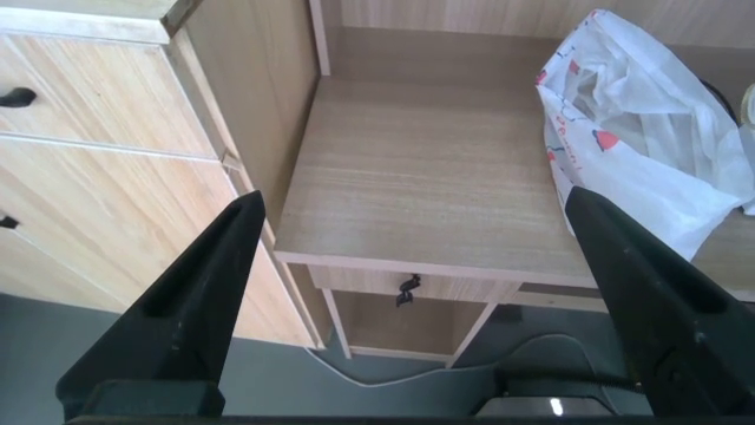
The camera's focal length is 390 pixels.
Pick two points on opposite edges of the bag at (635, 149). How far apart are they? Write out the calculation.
True size: about 25.6 cm
Opposite edges: (548, 62), (714, 228)
Size in pixels = sqrt((714 - 548)^2 + (228 - 62)^2) = 235 px
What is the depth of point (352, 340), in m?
0.935
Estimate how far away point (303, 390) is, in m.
0.987
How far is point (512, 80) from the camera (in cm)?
60.0
